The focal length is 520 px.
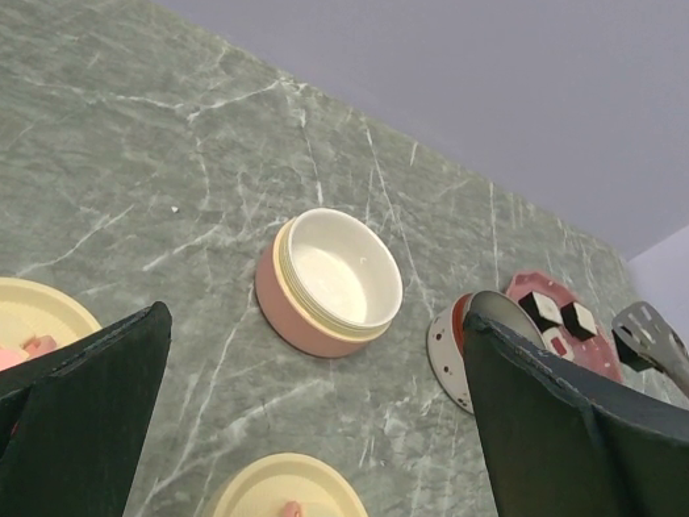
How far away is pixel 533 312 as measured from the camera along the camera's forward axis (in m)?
0.59

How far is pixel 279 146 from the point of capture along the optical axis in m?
0.54

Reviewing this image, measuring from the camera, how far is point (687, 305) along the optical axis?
34.00 inches

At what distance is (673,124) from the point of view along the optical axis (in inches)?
28.82

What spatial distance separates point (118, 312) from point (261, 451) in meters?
0.13

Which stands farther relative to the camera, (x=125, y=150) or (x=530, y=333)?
(x=530, y=333)

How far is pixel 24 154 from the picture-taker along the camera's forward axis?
36.0 centimetres

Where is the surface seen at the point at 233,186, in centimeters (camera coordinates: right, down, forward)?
(-10.1, -6.5, 46.5)

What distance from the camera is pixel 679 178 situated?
0.82m

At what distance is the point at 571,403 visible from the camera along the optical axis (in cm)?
8.2

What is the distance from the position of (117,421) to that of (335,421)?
292mm

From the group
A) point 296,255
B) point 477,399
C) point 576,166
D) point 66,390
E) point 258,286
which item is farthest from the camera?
point 576,166

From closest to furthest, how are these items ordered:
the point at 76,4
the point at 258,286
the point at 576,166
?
1. the point at 258,286
2. the point at 76,4
3. the point at 576,166

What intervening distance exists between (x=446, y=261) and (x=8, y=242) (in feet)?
1.42

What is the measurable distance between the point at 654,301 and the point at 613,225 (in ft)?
0.52

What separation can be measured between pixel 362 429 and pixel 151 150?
11.32 inches

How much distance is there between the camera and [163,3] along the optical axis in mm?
553

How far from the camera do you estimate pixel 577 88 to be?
679 millimetres

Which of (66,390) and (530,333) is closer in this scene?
(66,390)

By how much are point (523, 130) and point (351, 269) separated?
40.8 cm

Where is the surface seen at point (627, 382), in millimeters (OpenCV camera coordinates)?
(379, 165, 690)

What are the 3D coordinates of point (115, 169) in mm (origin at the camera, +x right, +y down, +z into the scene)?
(-181, -70, 400)

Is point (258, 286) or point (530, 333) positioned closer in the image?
point (258, 286)
